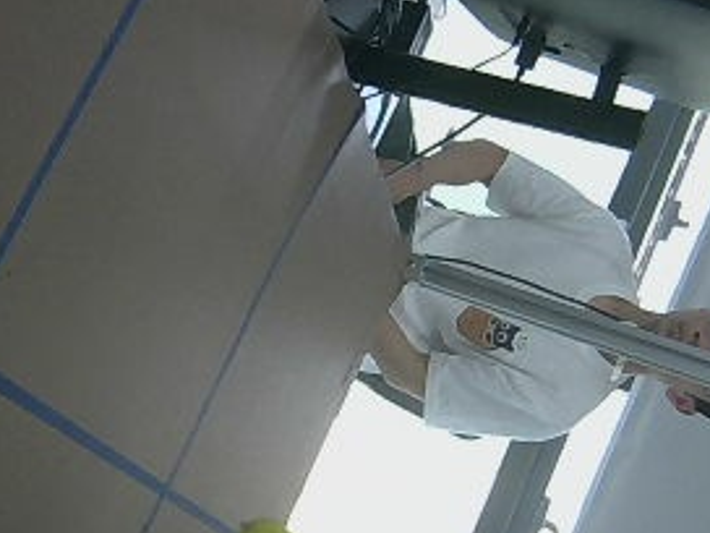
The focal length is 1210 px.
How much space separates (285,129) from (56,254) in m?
0.32

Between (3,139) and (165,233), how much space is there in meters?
0.23

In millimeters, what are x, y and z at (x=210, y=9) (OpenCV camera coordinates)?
(-97, -173, 814)

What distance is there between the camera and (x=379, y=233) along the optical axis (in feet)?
4.41

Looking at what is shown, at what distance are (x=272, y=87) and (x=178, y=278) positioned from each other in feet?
0.55

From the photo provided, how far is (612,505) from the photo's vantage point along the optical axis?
261.6 centimetres

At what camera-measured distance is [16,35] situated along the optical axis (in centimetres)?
62.6

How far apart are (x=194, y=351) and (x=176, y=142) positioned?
215mm

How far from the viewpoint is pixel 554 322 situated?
1425 mm

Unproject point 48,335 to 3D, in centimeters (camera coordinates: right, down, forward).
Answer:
(-19.5, 4.4, 75.5)

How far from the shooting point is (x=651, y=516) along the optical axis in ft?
8.52

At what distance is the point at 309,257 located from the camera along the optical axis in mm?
1164

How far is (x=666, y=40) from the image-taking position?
1.09 meters

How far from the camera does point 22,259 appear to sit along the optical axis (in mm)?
701

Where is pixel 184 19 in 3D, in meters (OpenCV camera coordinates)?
(-0.111, -0.161, 0.788)

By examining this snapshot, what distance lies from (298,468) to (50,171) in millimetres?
727

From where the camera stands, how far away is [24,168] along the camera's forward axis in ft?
2.20
